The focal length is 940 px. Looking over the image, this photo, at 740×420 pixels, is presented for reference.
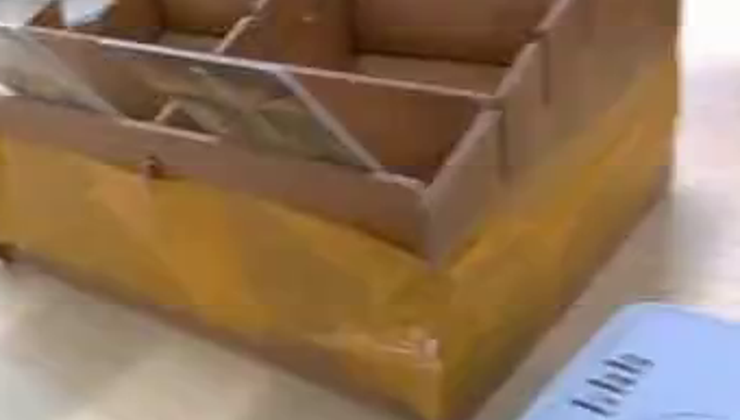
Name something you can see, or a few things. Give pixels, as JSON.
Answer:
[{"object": "wooden card box", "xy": [366, 75]}]

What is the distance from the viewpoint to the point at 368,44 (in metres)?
0.33

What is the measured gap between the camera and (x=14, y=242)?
1.132 feet

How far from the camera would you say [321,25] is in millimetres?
317

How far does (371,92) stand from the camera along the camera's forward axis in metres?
0.24

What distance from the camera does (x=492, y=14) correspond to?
299 millimetres
